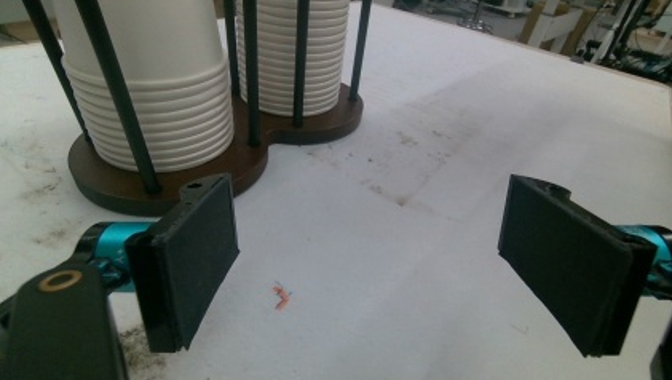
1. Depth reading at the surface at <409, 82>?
approx. 14.2 inches
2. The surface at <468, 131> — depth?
approx. 11.4 inches
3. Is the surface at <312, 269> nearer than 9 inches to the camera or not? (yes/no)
yes
